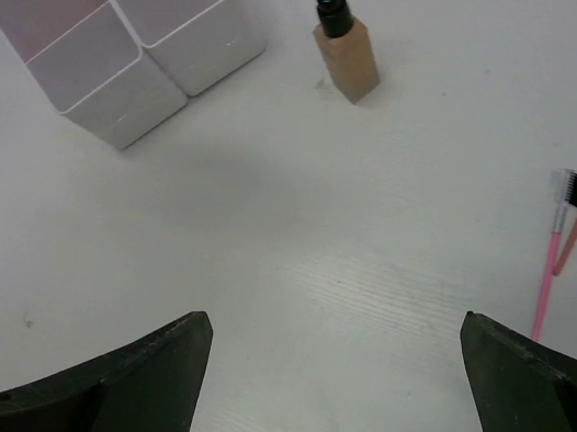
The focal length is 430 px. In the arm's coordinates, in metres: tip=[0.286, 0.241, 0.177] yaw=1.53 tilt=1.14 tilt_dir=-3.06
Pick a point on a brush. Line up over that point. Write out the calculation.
Brush: pixel (550, 264)
Where the gripper would land: (398, 352)
Error right in the picture: about 0.109 m
Error up in the picture: about 0.057 m
Picture right, in the arm's axes = (cos(yaw), sin(yaw)) = (cos(1.53), sin(1.53)) = (0.041, 0.999)
Picture up, in the arm's axes = (-sin(yaw), cos(yaw)) = (-0.999, 0.041)
Move = error right * picture right + error up * picture up = 0.109 * (0.041, 0.999) + 0.057 * (-0.999, 0.041) = (-0.052, 0.111) m
Goal = tip + move = (0.286, 0.241) + (-0.052, 0.111) = (0.234, 0.352) m
Length of the move = sqrt((-0.052)^2 + 0.111^2) = 0.123 m
Lined up before the move (within 0.02 m)? 0.123 >= 0.02, so no
